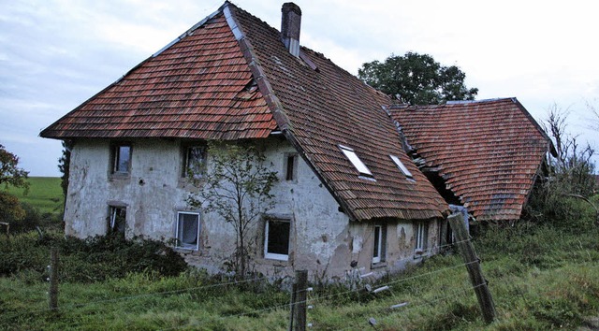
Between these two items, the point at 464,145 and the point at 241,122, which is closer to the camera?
the point at 241,122

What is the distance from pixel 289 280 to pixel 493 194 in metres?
8.93

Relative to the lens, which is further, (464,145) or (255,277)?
(464,145)

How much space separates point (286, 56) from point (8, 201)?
589 inches

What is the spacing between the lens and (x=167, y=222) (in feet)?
46.5

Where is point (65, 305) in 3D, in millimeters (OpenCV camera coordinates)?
(-4363, 2604, 9875)

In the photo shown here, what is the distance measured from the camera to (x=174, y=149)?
14.3m

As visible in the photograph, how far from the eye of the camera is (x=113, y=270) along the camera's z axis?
12.7m

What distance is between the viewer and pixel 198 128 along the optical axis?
13.5 metres

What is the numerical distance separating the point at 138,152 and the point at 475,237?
10841 mm

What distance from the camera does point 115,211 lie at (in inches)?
600

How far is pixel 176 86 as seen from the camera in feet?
50.3

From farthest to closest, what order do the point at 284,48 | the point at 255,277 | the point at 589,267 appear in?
1. the point at 284,48
2. the point at 255,277
3. the point at 589,267

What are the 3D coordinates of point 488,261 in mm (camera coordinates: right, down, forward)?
(5156, 2623, 14508)

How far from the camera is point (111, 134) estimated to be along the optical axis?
574 inches

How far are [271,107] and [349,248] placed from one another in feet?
12.6

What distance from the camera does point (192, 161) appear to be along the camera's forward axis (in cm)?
1436

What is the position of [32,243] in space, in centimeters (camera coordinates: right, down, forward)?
(-788, 230, 1565)

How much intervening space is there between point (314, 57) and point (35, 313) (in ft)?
46.0

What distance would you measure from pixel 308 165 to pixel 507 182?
9.07 metres

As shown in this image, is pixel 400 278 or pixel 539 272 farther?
pixel 400 278

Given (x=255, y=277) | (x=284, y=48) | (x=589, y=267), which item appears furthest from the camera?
(x=284, y=48)

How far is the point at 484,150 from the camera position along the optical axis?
20.0m
